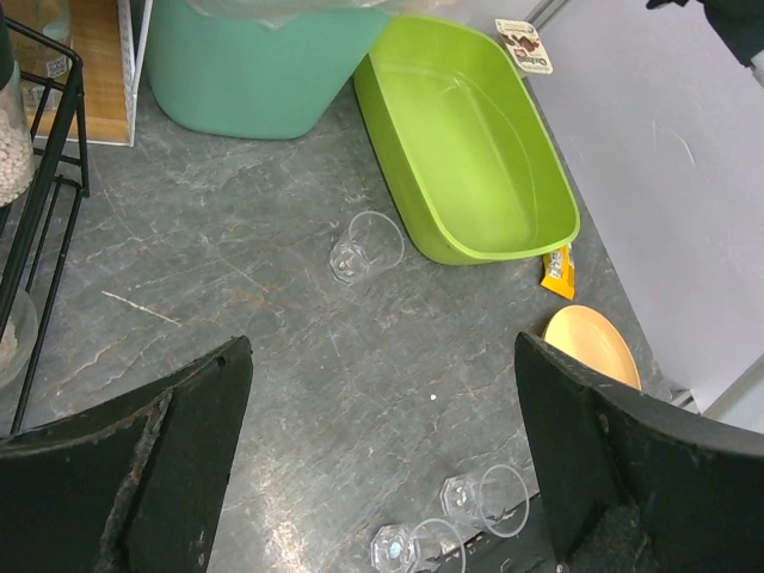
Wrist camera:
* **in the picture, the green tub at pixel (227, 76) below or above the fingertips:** Above.
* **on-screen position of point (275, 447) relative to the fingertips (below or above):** Below.
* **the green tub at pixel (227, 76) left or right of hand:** Left.
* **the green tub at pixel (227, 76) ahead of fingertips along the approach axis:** 32.7 centimetres.
